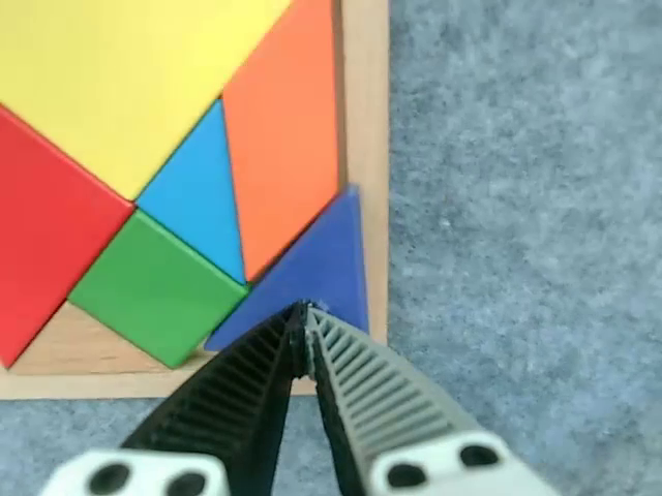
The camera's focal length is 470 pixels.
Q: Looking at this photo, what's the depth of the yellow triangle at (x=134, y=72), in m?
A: 0.102
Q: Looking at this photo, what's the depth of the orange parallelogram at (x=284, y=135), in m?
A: 0.108
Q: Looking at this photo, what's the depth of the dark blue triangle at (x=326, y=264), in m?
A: 0.121
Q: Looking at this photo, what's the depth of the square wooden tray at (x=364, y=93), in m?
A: 0.104
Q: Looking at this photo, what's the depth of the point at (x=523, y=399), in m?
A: 0.148
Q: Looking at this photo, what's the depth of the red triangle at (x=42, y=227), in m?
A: 0.117
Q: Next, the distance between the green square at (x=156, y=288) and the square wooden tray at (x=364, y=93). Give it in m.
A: 0.073
